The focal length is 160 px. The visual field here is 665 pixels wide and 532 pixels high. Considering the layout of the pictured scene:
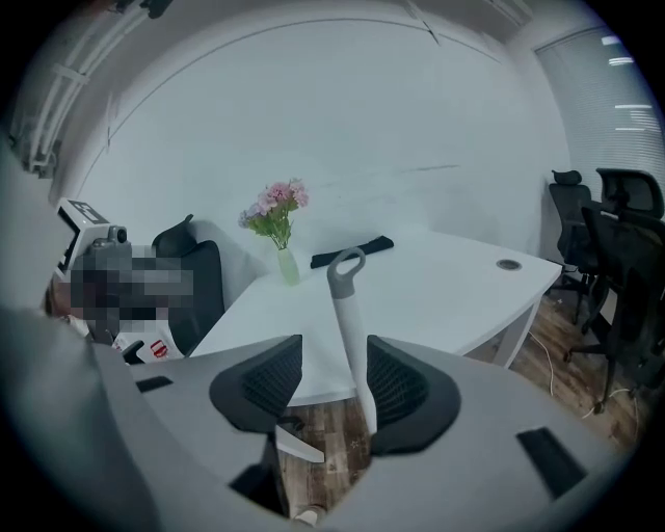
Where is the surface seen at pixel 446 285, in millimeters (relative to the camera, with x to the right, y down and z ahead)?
(241, 49, 296)

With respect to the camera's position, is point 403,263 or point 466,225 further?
point 466,225

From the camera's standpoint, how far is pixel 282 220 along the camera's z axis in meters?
0.422

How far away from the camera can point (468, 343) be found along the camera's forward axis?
0.166 m

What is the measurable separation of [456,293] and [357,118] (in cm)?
73.5

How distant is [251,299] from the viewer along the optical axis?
1.528 ft

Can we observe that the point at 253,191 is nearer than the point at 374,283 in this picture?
No

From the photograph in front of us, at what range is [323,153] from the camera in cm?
56.4

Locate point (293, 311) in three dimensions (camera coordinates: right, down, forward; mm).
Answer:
(-99, 117, 364)

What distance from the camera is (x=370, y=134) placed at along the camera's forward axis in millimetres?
551

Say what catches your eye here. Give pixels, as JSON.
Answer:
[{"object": "broom", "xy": [351, 334]}]

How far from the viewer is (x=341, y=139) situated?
1.810ft

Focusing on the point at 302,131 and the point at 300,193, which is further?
the point at 302,131

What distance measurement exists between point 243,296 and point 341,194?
1.795 ft

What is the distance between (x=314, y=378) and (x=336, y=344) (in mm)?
66

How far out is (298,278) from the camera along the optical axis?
51.2cm

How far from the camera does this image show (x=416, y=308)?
0.874 feet

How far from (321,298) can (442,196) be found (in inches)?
29.24
